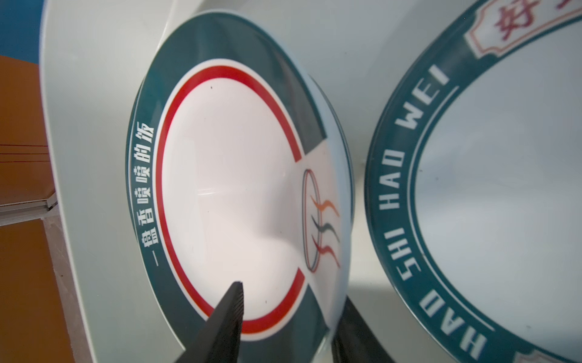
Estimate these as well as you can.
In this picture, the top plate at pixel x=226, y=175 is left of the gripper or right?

The top plate at pixel x=226, y=175? left.

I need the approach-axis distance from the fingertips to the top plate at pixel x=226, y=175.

Close to 2.9 inches.

